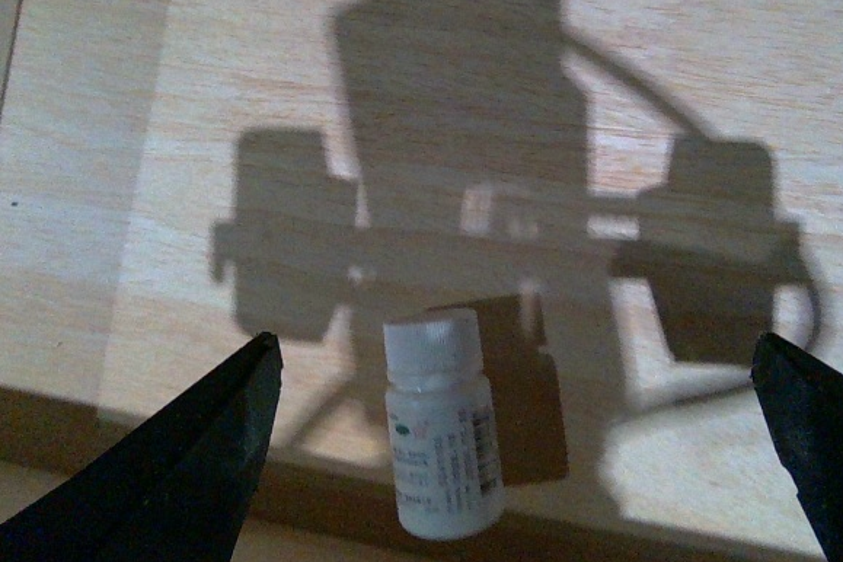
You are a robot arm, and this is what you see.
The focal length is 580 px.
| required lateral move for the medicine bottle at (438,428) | left |
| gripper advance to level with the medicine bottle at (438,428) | 0.03m |
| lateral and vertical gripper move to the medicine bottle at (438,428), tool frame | 0.02m left; 0.05m down |
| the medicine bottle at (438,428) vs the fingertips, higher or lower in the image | lower |
